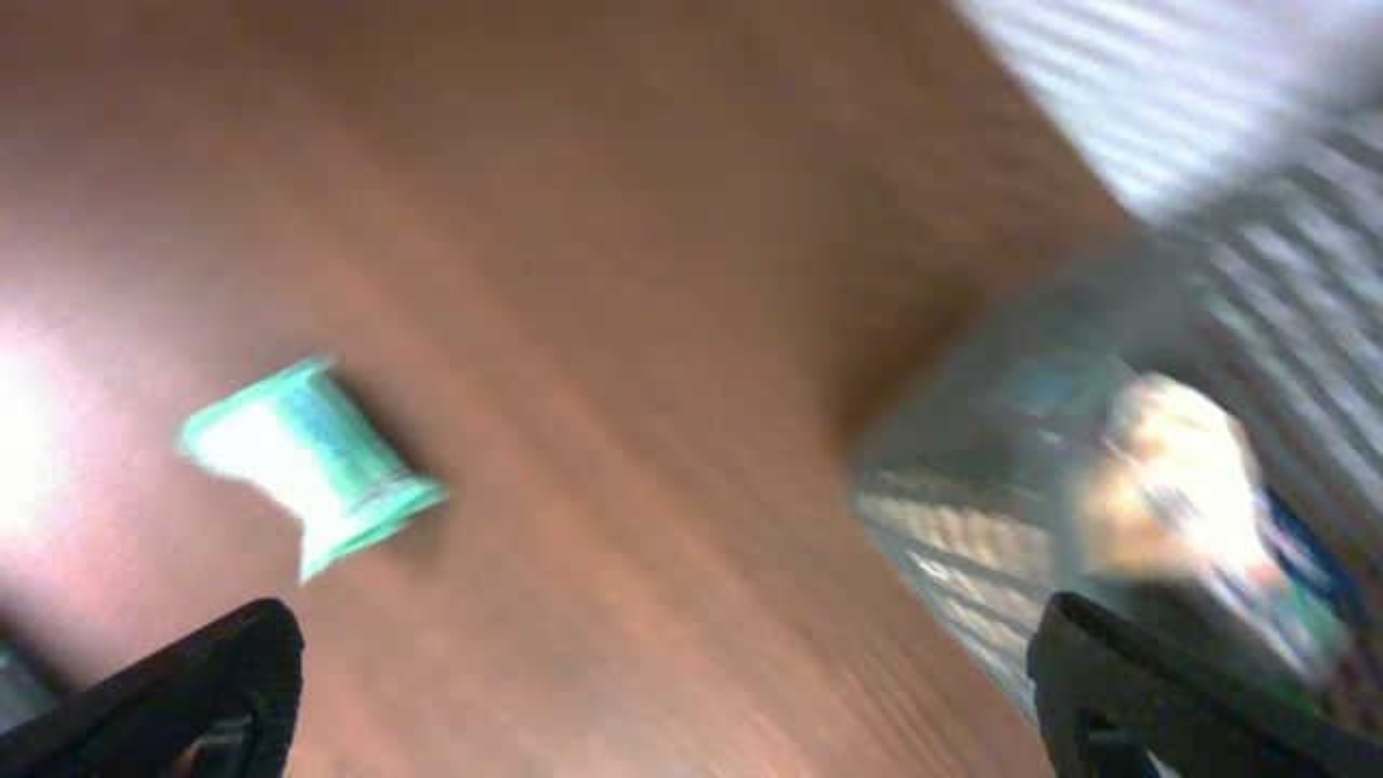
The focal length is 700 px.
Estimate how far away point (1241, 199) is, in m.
0.478
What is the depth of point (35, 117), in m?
0.407
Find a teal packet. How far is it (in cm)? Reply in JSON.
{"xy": [314, 467], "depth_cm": 37.9}
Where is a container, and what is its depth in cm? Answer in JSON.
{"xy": [949, 539], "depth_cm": 42.4}
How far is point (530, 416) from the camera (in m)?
0.446
